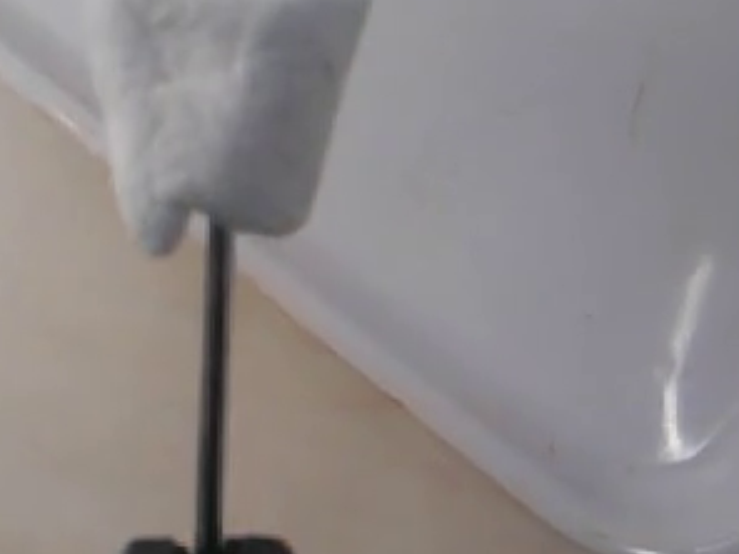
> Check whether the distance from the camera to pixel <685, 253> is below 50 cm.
yes
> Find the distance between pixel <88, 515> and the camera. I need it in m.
0.253 m
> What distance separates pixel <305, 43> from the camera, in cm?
10.3 cm
